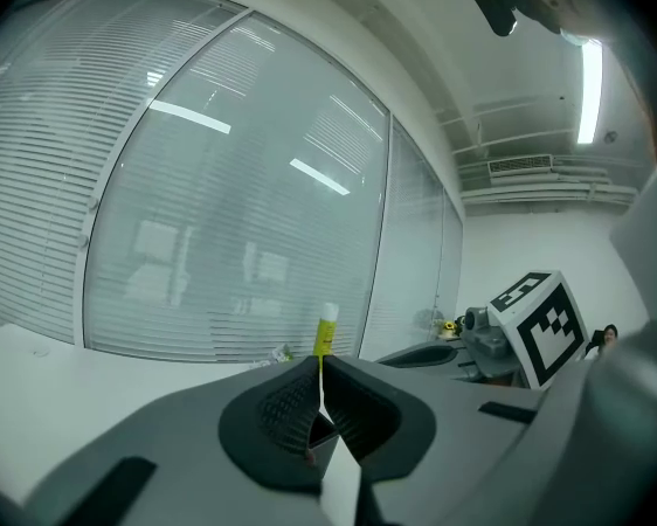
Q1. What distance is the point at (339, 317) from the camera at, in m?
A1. 0.764 m.

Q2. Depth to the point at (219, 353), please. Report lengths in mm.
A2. 445 mm.

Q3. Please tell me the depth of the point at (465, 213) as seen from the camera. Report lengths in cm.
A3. 252.1 cm.

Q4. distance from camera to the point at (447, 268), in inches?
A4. 71.2 in.

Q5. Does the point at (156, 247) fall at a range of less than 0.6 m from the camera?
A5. Yes.

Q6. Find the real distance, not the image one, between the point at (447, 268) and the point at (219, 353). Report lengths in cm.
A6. 216.9 cm.

